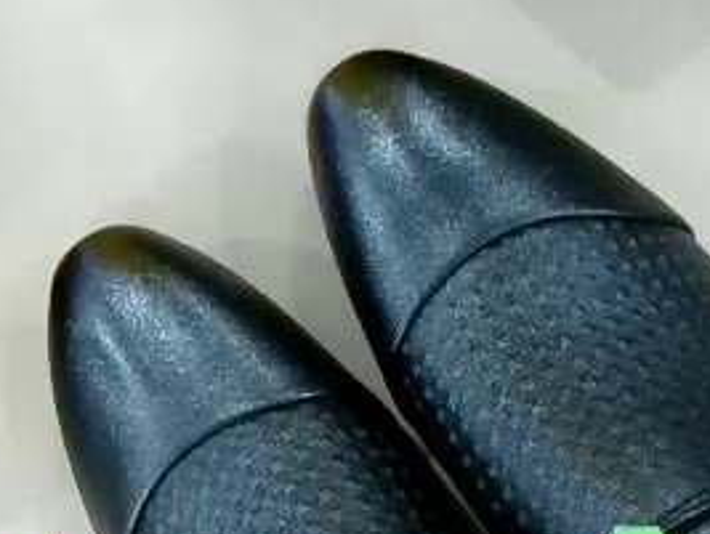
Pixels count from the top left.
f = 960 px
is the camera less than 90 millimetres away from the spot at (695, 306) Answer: no
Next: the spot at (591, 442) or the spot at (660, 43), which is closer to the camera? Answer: The spot at (591, 442), I think.
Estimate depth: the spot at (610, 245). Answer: Roughly 208 millimetres from the viewpoint.
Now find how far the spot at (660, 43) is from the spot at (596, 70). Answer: Somewhere around 21 millimetres.
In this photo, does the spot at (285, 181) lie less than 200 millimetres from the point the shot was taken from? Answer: no
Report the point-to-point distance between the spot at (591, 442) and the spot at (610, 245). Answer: Looks like 47 millimetres.
